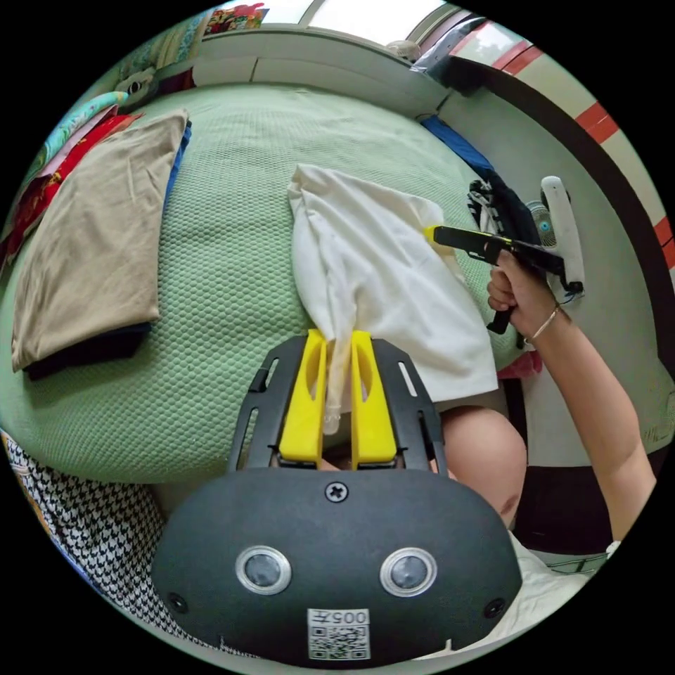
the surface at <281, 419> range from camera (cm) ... 7.3
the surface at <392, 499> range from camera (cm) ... 4.4
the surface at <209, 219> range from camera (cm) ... 15.7
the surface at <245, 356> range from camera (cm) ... 15.5
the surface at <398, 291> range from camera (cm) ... 19.0
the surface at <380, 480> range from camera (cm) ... 4.9
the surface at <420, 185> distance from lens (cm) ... 31.3
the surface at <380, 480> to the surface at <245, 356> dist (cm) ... 14.2
